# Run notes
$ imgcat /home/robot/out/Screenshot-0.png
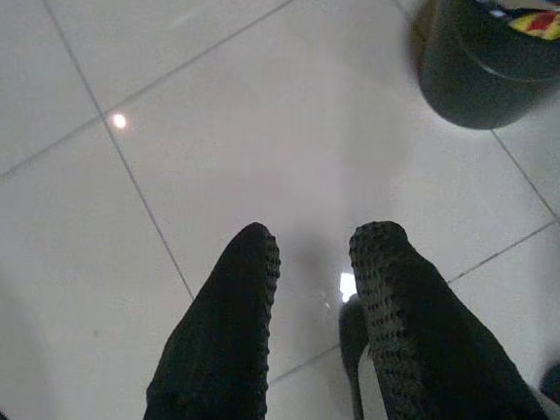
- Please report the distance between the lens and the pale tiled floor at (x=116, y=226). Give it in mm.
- 681 mm.
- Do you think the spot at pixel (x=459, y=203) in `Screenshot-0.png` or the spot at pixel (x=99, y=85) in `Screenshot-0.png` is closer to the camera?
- The spot at pixel (x=459, y=203) in `Screenshot-0.png`.
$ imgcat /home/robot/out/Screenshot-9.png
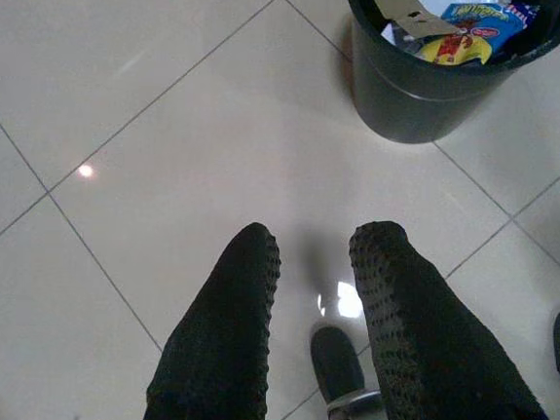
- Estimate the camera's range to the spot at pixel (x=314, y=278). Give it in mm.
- 640 mm.
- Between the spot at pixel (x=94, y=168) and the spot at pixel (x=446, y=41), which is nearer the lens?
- The spot at pixel (x=446, y=41).
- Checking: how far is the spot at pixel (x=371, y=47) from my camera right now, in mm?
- 446 mm.
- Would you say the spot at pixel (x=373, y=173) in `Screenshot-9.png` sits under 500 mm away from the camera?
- No.
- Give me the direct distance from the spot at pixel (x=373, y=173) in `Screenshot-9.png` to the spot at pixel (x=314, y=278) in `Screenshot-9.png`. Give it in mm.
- 200 mm.
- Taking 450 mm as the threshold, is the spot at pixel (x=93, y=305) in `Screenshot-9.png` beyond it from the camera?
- Yes.
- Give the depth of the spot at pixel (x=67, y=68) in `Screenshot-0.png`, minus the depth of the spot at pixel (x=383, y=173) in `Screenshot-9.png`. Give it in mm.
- 102 mm.
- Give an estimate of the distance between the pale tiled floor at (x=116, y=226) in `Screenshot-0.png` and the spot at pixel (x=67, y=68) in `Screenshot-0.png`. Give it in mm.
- 335 mm.
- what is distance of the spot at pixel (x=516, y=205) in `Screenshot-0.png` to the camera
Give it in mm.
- 628 mm.
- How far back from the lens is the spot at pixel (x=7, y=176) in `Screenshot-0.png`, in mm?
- 733 mm.
